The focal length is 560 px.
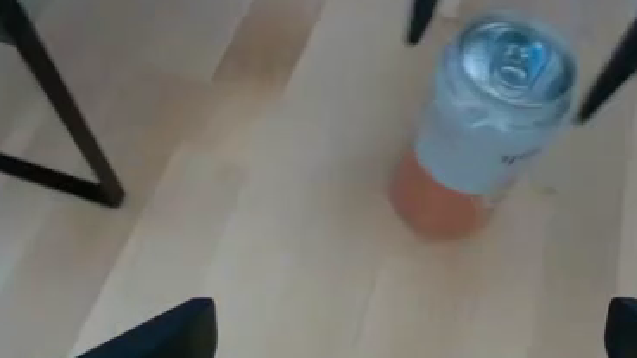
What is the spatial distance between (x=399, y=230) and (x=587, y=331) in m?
0.124

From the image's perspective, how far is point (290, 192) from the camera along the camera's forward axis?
340 mm

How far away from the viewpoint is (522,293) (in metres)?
0.318

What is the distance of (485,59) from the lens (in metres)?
0.245

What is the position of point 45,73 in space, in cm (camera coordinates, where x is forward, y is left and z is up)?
(22.6, 10.5, 4.0)

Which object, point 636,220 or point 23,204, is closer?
point 23,204

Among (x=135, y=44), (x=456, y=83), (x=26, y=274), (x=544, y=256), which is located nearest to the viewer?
(x=456, y=83)

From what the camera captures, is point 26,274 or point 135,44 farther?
point 135,44

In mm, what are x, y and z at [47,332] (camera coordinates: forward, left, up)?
(291, 140, -80)

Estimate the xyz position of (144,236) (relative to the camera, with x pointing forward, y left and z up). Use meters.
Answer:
(0.320, 0.098, -0.033)

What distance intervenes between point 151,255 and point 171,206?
31 millimetres

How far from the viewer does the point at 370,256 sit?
32.3 cm

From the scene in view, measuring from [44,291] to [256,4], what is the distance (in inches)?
9.29

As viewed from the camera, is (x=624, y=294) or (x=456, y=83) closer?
(x=456, y=83)

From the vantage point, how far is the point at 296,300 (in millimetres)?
308

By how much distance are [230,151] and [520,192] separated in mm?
185

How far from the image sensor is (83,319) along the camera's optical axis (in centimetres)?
29.6

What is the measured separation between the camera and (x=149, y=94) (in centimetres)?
36.7

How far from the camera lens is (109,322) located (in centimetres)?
29.6

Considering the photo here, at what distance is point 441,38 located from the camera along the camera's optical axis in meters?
0.408

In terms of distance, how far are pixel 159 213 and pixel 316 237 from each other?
3.60 inches

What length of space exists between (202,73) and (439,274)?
20.0 cm

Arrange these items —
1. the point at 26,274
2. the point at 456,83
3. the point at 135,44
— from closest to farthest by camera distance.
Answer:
the point at 456,83
the point at 26,274
the point at 135,44
